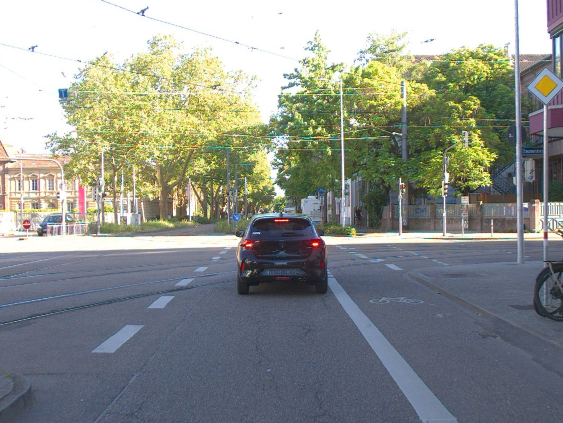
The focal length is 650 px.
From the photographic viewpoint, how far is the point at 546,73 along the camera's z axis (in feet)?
32.1

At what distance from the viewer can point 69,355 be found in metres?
7.08

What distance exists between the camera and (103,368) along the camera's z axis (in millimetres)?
6577

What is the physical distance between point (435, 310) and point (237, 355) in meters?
4.19

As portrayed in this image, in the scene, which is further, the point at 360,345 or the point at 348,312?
the point at 348,312

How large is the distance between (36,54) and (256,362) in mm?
11935

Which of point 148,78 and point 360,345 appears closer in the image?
point 360,345

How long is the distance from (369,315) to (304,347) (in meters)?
2.47

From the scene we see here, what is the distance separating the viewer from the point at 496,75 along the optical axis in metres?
56.5

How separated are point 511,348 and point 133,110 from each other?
55.8 m

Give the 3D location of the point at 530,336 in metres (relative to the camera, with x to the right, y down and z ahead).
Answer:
(2.96, 1.41, 7.65)

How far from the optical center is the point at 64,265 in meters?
20.9

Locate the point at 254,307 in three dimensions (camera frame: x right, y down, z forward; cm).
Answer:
(-44, 148, 1054)

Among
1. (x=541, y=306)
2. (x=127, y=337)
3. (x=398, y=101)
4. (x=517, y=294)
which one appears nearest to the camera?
(x=127, y=337)

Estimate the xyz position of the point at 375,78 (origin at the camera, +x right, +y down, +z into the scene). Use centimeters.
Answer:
(659, -892, 4564)

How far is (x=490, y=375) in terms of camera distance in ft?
20.1

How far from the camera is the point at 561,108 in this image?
53.1ft

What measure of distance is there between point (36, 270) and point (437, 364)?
15062 mm

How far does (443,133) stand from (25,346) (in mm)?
39437

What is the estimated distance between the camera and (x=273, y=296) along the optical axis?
38.3 ft

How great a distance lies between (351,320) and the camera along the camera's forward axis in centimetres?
913

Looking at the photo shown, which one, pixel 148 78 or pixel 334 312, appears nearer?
pixel 334 312

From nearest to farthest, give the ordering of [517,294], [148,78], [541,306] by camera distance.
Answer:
[541,306] → [517,294] → [148,78]
